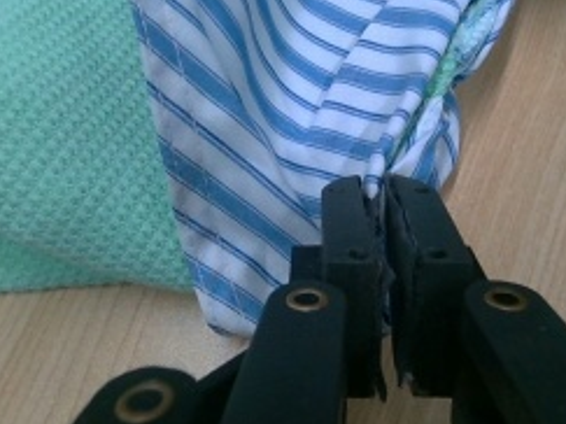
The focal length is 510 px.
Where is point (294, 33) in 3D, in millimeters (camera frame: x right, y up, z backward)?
(3, 43, -120)

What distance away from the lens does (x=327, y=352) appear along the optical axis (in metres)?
0.062

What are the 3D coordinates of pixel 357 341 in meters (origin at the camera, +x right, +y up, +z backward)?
(0.012, -0.020, -0.078)

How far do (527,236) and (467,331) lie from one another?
0.191ft

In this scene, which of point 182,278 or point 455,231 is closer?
point 455,231

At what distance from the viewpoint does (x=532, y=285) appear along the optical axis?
110mm

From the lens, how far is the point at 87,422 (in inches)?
2.28

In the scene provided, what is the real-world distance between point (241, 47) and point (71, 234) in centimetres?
5.4

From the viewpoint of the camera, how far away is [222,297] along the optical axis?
0.093m

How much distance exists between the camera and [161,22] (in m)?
0.082

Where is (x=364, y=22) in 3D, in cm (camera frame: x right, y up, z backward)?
(2.0, 4.7, -12.2)

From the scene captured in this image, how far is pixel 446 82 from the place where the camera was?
105 millimetres

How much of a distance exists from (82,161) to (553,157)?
0.111 meters

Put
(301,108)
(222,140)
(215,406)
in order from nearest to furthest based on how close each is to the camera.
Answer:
1. (215,406)
2. (222,140)
3. (301,108)

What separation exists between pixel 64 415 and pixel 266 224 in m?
0.062

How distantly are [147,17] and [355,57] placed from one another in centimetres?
4.7

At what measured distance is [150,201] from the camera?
0.372ft

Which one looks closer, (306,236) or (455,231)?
(455,231)

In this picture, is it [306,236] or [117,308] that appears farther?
[117,308]

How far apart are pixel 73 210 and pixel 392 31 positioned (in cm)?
8.0

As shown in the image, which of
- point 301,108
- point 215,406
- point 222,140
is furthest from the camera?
point 301,108

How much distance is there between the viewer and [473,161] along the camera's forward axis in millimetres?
123

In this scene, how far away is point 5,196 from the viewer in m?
0.110
